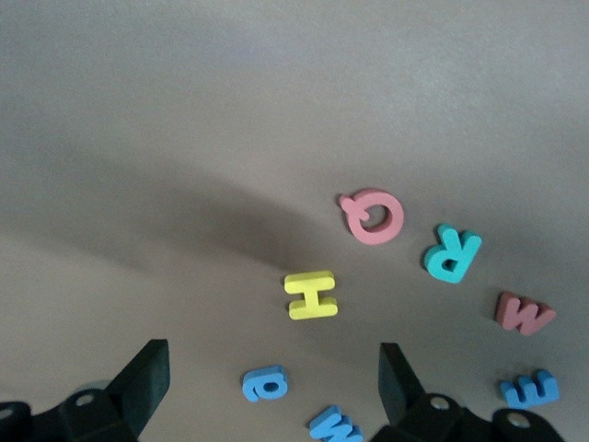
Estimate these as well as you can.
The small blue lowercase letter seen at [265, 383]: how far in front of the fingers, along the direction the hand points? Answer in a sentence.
Only counting the approach direction, the small blue lowercase letter seen at [265, 383] is forward of the fingertip plane by 0.093 m.
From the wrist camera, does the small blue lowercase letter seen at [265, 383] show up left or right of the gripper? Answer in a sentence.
To line up with the small blue lowercase letter seen at [265, 383], the gripper must shift left.
